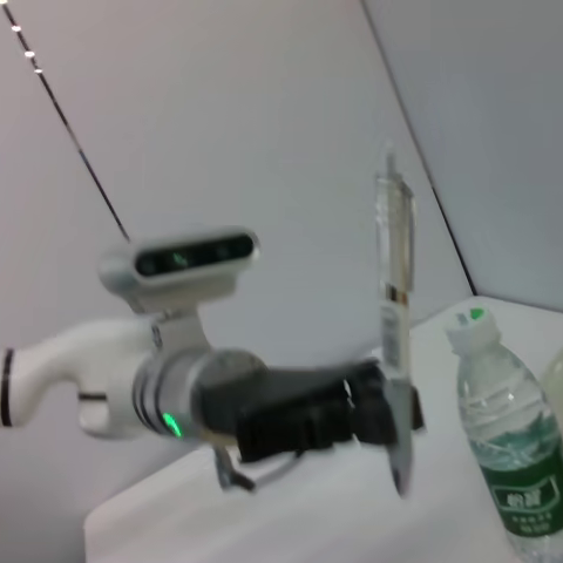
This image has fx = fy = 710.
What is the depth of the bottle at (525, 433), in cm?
46.0
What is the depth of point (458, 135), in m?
0.892
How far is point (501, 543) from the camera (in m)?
0.524
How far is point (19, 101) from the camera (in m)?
0.816
